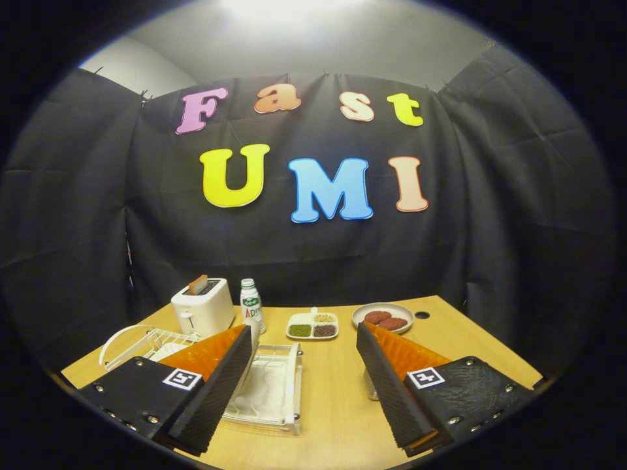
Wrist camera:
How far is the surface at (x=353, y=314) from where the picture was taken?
0.600 m

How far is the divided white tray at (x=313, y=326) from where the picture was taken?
0.577 m

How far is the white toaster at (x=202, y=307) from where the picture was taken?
0.448 m

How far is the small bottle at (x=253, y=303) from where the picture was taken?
0.531 m

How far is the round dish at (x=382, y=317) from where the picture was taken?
0.577 m

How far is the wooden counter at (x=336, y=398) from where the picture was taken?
0.290 m

